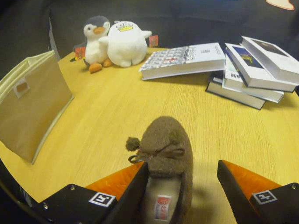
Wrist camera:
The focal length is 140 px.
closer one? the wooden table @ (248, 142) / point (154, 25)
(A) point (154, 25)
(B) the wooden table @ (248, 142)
(B)
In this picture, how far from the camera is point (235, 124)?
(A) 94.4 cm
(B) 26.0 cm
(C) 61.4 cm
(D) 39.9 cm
(B)
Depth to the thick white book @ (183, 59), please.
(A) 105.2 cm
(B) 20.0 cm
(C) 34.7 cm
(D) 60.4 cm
(C)
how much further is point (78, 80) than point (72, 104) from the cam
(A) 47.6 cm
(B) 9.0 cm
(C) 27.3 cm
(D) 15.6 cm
(B)
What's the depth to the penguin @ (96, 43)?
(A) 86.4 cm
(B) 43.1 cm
(B)
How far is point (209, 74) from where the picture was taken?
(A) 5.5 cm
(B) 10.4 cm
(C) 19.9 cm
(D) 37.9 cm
(D)
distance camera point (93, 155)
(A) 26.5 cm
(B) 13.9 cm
(A)
